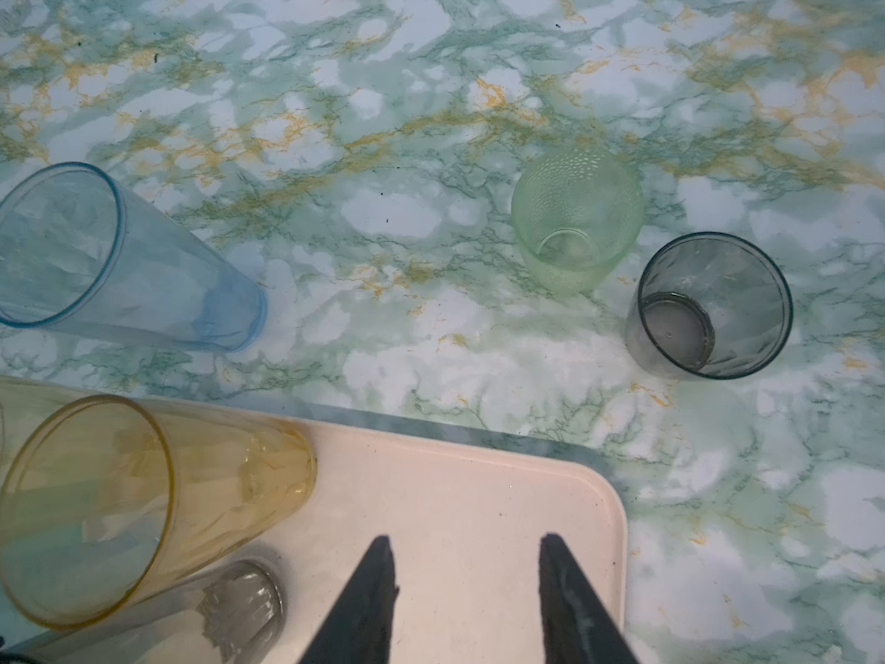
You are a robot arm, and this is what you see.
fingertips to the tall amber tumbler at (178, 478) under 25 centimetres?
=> yes
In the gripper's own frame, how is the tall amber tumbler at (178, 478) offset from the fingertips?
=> left 11.1 centimetres / down 4.0 centimetres / forward 6.0 centimetres
